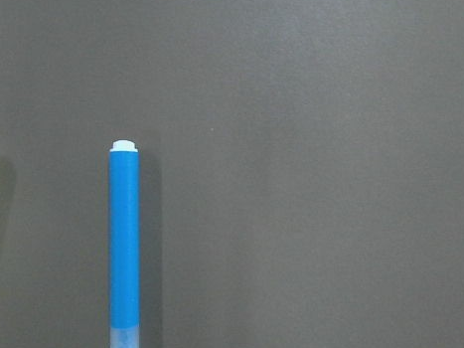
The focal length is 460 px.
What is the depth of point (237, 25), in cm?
26.5
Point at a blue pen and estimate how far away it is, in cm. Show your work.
Location: (123, 154)
Endpoints: (110, 265), (138, 265)
Size in pixels = 138 - 110 = 28 px
Physical size ≈ 1.5 cm
Distance = focal length · physical size / size in pixels = 460 · 1.5 / 28 = 24.6 cm
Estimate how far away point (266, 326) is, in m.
0.248
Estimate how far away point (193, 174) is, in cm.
25.8
